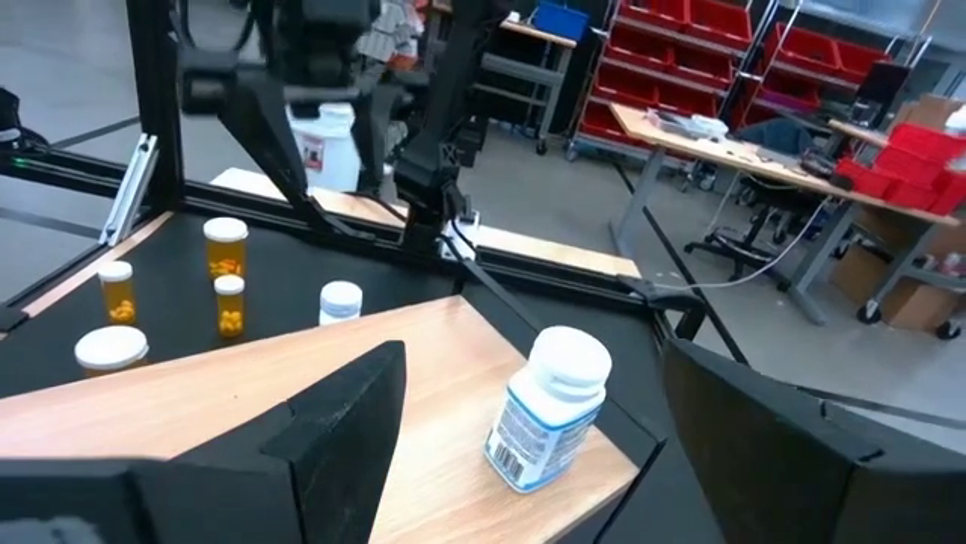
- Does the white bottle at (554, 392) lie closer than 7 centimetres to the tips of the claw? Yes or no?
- no
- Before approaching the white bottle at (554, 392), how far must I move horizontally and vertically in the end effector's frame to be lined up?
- right: 2.3 centimetres, then down: 8.1 centimetres
